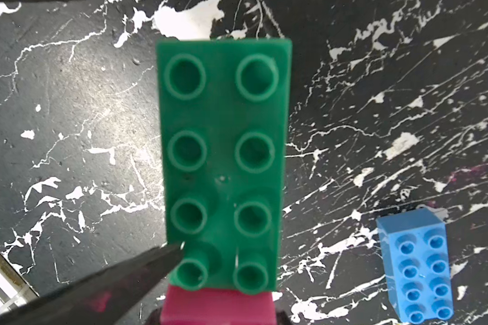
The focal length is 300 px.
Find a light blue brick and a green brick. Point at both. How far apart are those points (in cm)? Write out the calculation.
Light blue brick: at (412, 233), depth ≈ 18.0 cm
Green brick: at (223, 106), depth ≈ 7.0 cm
Offset across the image ≈ 12.6 cm
Depth offset = 18.0 - 7.0 = 11.0 cm
Total distance = √(offset across the image² + depth offset²) = √(12.6² + 11.0²) = 16.7 cm
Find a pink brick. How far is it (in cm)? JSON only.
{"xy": [217, 323], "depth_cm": 8.0}
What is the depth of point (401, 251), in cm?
18.0
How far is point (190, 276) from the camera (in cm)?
8.2
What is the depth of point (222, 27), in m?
0.175
